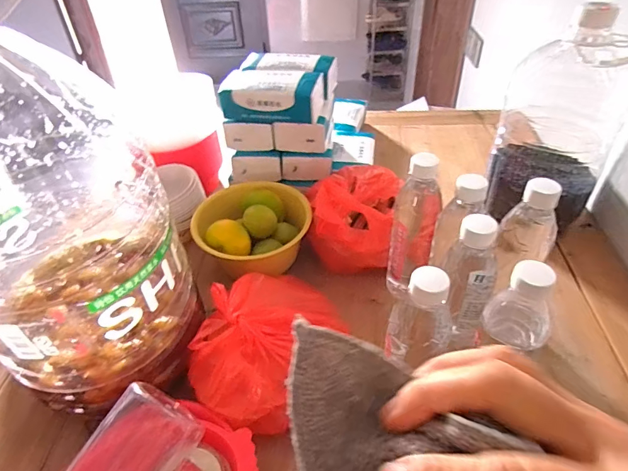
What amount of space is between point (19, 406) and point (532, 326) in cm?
62.7

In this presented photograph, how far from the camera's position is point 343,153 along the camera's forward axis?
85.9 centimetres

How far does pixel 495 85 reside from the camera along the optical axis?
4.943ft

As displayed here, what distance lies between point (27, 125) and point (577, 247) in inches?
30.96

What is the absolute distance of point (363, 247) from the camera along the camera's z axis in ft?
1.966

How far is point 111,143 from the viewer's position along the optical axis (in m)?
0.573

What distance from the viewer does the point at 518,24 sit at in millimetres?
1352

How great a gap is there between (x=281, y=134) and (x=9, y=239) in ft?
1.408

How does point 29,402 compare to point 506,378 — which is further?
point 29,402

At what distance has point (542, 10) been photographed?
1265 millimetres

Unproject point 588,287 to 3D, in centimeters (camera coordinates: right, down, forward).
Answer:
(39.1, 7.4, 62.5)

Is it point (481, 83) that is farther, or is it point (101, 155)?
point (481, 83)

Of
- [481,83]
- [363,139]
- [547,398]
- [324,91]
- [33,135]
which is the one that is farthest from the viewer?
[481,83]

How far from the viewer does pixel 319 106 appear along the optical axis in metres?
0.718

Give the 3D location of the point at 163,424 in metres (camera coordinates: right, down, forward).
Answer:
(-0.141, 0.176, 0.391)

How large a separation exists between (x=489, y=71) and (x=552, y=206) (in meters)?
1.221

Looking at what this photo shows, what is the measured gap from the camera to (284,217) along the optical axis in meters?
0.724

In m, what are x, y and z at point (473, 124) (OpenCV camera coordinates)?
(0.380, -0.265, 1.031)

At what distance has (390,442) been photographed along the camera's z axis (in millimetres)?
170

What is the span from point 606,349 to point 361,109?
2.177 ft

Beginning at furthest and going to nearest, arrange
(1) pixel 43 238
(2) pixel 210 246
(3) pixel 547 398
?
(2) pixel 210 246
(1) pixel 43 238
(3) pixel 547 398

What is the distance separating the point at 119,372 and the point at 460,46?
1.589 metres

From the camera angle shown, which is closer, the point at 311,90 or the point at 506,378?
the point at 506,378
